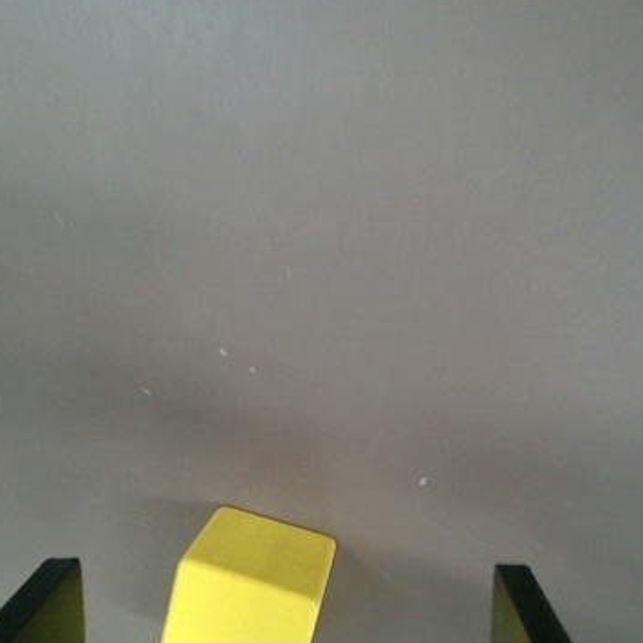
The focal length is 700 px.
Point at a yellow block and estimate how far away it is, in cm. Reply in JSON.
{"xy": [253, 571], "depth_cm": 23.6}
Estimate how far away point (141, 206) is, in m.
0.27
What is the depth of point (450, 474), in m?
0.27
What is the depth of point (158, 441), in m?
0.28
